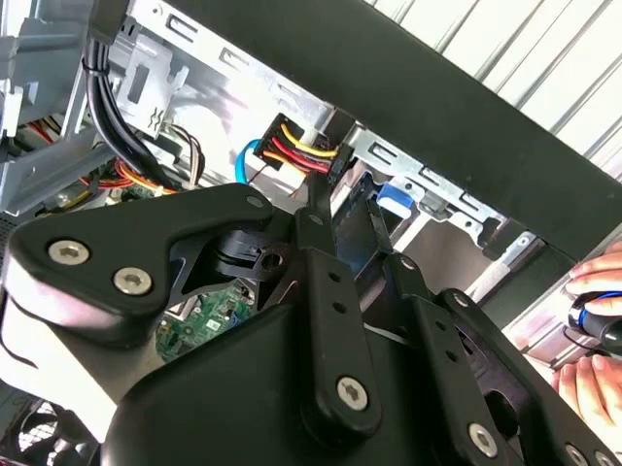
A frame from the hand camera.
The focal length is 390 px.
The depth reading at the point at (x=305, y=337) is 7.6 centimetres.
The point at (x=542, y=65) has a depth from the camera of 29.6 centimetres.
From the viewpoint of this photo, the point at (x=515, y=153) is 15.2 centimetres away.
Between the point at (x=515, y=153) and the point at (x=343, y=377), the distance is 12.7 centimetres.
